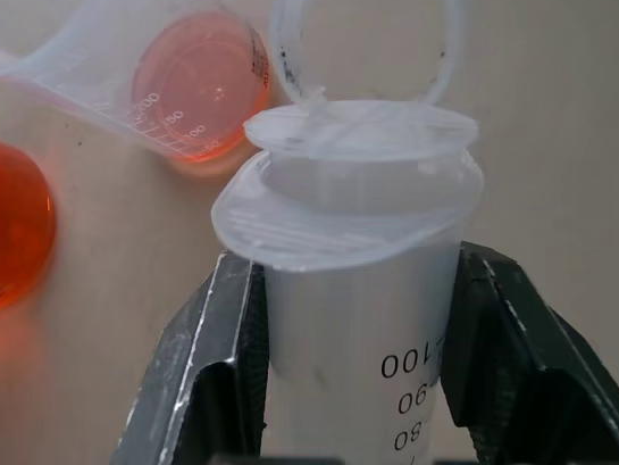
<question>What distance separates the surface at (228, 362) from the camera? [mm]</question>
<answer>Approx. 60 mm</answer>
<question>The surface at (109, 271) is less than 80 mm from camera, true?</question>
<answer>No</answer>
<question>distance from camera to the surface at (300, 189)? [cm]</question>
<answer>Approx. 7.6 cm</answer>
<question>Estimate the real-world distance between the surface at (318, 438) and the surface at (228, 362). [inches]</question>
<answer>Approx. 1.4 in</answer>
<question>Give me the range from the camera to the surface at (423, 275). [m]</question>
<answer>Approx. 0.072 m</answer>
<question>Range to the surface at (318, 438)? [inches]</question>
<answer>Approx. 3.4 in</answer>
